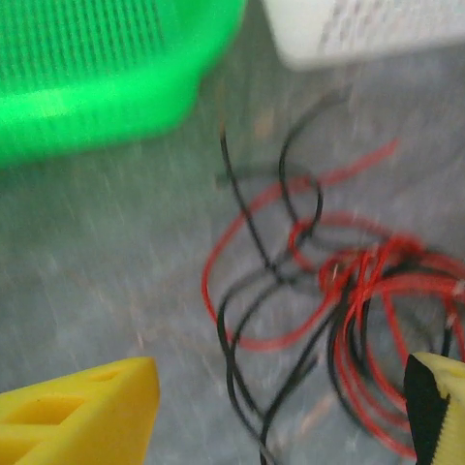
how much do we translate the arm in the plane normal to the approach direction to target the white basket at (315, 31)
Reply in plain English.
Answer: In the wrist camera view, aligning the jaws with the white basket at (315, 31) takes a move of 1.9 centimeters right and 8.1 centimeters up.
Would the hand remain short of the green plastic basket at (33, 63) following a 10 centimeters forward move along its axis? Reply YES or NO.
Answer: YES
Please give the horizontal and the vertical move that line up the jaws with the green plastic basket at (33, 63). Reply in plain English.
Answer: The sideways and vertical offset from the gripper's axis to the green plastic basket at (33, 63) is 16.4 centimeters left and 6.4 centimeters up.
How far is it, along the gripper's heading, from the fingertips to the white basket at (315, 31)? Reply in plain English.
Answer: The approach depth from the fingertips to the white basket at (315, 31) is about 16.3 centimeters.
